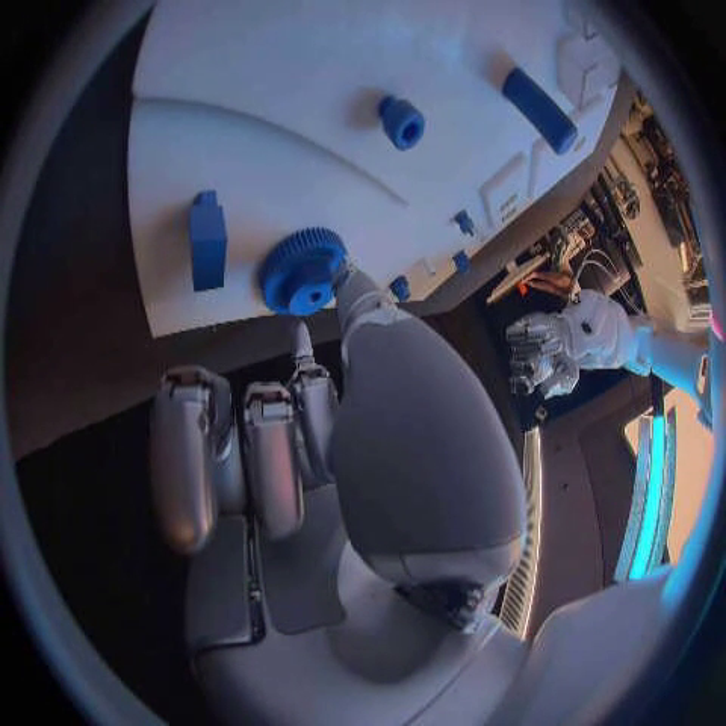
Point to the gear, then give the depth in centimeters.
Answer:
(301, 271), 10.9 centimeters

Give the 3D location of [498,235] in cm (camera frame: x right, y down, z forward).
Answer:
(23.5, -17.1, 26.5)

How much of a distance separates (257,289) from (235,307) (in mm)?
20

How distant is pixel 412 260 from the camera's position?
8.06 inches

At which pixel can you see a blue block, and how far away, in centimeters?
(207, 238), 5.0 centimeters

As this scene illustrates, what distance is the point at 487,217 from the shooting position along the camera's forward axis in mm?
186

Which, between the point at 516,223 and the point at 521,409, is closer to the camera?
the point at 516,223

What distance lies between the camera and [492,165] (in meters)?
0.112

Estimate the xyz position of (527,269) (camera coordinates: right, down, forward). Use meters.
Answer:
(1.215, -0.537, 1.096)

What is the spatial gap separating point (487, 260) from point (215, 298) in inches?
19.34

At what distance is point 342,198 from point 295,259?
0.121 ft

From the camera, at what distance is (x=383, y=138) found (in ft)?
0.212

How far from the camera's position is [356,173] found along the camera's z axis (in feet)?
0.277

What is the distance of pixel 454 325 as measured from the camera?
1646 millimetres

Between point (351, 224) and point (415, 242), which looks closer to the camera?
point (351, 224)

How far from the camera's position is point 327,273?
0.114 meters

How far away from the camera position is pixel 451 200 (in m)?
0.137

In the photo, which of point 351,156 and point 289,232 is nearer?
point 351,156

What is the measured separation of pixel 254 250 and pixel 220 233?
4.5cm
